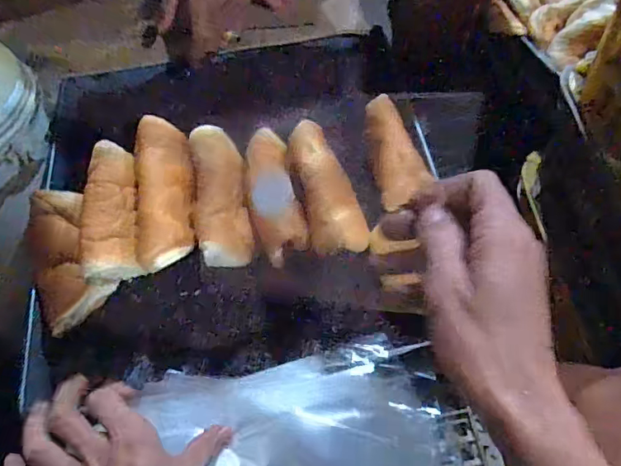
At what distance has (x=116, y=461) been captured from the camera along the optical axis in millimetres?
334

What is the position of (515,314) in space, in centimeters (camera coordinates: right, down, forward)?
(9.6, 3.8, 22.8)

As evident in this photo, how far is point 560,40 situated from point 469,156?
0.16 m

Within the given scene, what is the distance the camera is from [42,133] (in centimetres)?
55.2

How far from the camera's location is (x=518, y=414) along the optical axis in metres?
0.21

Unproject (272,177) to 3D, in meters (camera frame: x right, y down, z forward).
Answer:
(-0.039, -0.057, 0.509)

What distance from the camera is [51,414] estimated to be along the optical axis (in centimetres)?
35.3

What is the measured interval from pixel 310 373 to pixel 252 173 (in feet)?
0.67

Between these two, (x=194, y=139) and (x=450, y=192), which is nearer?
(x=450, y=192)

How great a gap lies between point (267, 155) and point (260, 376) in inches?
8.65

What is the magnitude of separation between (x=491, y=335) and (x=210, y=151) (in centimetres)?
35.8

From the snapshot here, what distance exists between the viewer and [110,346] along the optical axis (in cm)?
51.9

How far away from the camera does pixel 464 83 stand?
626mm

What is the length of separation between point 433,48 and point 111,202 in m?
0.43

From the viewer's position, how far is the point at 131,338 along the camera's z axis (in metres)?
0.52

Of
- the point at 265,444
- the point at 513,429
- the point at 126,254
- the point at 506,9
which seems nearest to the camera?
the point at 513,429

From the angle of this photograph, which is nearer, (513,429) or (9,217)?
(513,429)

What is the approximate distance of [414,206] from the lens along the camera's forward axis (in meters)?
0.29

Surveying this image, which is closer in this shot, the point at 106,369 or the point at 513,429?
the point at 513,429

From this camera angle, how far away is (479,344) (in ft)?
0.73

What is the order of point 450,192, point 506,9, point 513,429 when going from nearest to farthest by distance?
point 513,429 < point 450,192 < point 506,9

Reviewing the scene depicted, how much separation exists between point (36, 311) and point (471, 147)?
529mm

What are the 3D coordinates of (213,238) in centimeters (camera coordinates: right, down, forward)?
(-9.3, 0.5, 48.2)
